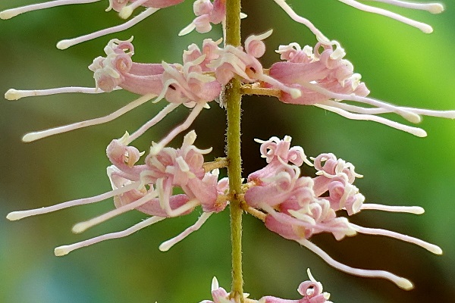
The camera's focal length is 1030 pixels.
[request] I'm wondering how far the white filament at (89, 121) is from the pink and white flower pair at (317, 203). Give it in cm. Leave out the unit.
[reply] 2
